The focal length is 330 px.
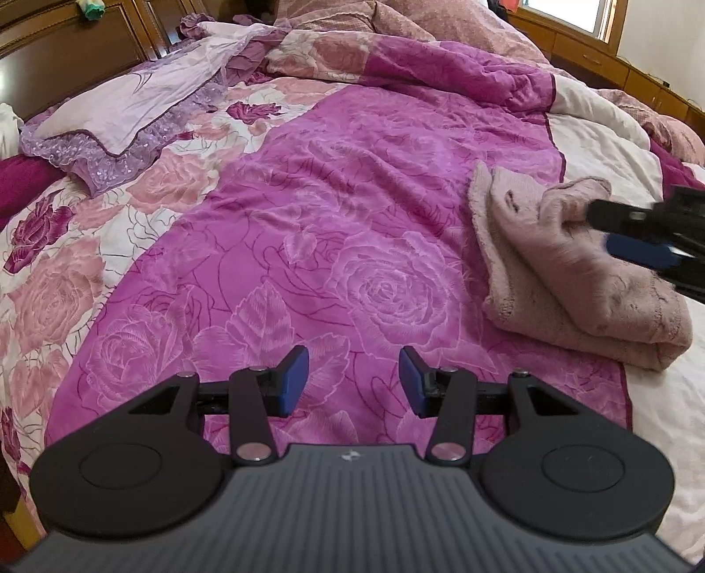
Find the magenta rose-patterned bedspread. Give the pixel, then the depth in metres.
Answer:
[353, 221], 0.294 metres

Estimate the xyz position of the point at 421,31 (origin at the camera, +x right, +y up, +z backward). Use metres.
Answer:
(0.183, 0.645, -0.680)

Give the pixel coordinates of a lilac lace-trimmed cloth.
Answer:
[132, 110]

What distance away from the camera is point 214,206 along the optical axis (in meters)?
0.306

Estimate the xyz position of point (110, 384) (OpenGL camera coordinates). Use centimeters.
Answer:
(-16.1, -7.2, -16.7)

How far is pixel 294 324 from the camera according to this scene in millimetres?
218

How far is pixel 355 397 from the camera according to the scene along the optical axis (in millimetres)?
180

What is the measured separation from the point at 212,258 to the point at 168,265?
0.039m

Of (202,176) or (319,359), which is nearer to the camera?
(319,359)

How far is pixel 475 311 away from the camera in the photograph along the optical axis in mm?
231

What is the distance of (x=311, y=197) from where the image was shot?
0.312m

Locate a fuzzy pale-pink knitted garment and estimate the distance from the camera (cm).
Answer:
(573, 273), 19.1 cm

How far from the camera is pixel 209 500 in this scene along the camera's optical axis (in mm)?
44

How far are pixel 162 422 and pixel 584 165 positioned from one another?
600 millimetres

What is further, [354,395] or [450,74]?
[450,74]

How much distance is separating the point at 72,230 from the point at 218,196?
17.6 centimetres

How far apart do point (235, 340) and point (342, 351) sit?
0.071 meters

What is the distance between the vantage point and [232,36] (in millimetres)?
554

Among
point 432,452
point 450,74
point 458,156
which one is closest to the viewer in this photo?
point 432,452

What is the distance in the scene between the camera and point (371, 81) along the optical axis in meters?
0.579
